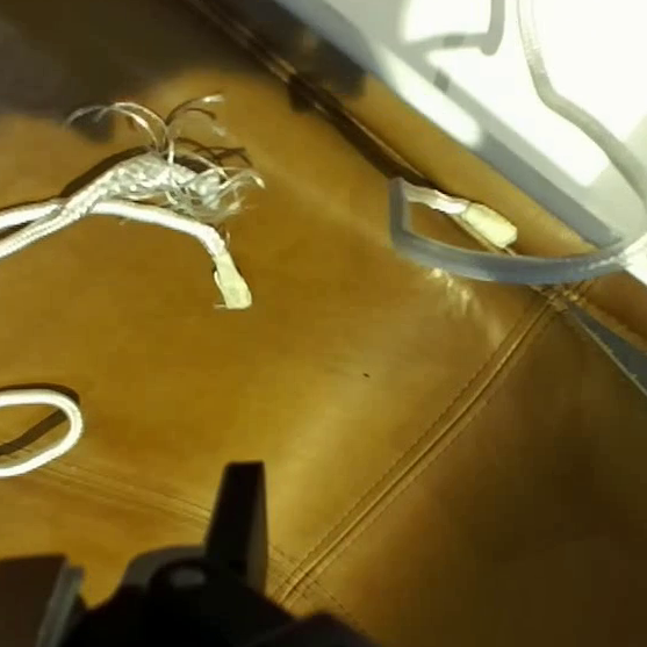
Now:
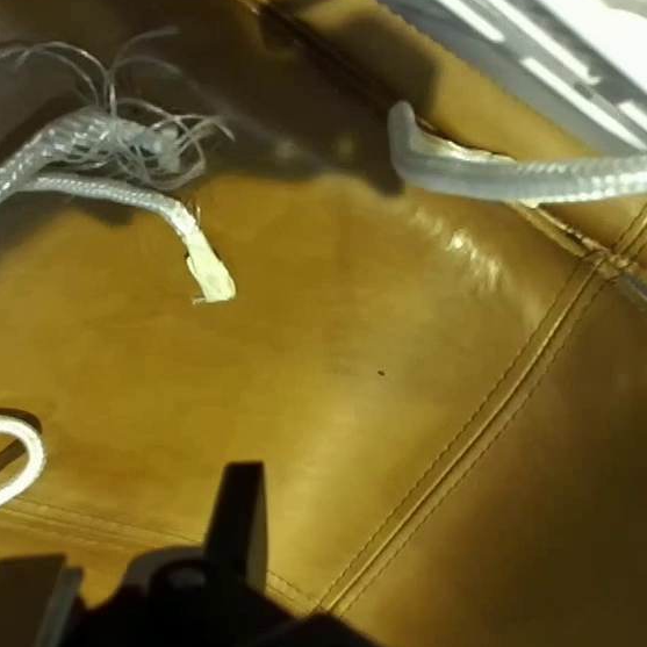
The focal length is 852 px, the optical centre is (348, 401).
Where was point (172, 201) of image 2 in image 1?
[208, 228]
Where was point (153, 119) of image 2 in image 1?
[202, 168]
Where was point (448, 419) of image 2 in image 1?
[420, 417]
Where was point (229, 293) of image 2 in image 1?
[246, 303]
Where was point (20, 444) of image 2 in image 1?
[62, 414]
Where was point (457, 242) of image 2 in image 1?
[436, 272]
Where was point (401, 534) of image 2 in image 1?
[372, 511]
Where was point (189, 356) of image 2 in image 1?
[208, 351]
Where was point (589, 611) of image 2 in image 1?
[522, 584]
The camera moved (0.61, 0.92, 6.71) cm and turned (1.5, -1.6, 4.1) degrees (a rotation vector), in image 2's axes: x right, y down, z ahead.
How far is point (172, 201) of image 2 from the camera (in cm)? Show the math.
In image 1: (208, 228)
Lens distortion: small
With the camera's turn undone = (208, 228) rotated by (-1.5, 1.6, -4.1) degrees = (222, 261)
Shift in y = 261 - 201 = 60 px
Pixels from centre = 261 - 401 = -140 px
Depth = (focal length * move down - pixels from centre * move ahead) / shift = (852 * 0.92 - (-140) * 6.71) / 60 = (783.84 - (-939.4)) / 60 = 1723.24 / 60 = 28.7 cm
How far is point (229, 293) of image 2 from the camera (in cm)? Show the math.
In image 1: (246, 303)
Lens distortion: small
With the camera's turn undone = (246, 303) rotated by (-1.5, 1.6, -4.1) degrees = (264, 332)
Shift in y = 332 - 293 = 39 px
Pixels from centre = 332 - 401 = -69 px
Depth = (focal length * move down - pixels from centre * move ahead) / shift = (852 * 0.92 - (-69) * 6.71) / 39 = (783.84 - (-462.99)) / 39 = 1246.83 / 39 = 32.0 cm
